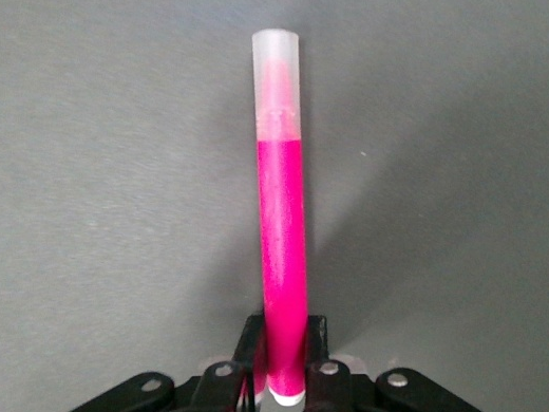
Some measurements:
The pink marker at (276, 45) has a width of 1.4 cm.
The longest visible dimension of the pink marker at (276, 45) is 13.1 cm.
Along the camera's viewing axis, the pink marker at (276, 45) is 13.2 cm out.
